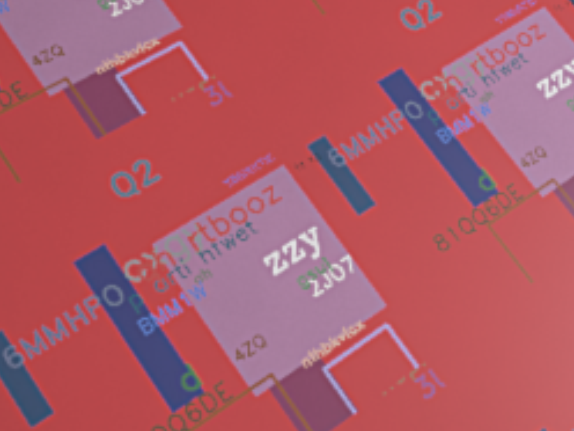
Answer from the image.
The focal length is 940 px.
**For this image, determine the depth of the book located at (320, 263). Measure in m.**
About 0.186m.

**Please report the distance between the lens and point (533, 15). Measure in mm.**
211mm from the camera.

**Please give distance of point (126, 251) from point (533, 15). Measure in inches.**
That's roughly 4.2in.

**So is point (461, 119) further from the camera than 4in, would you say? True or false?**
True.

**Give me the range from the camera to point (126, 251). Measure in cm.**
About 18.3cm.

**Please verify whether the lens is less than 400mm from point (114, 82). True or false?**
True.

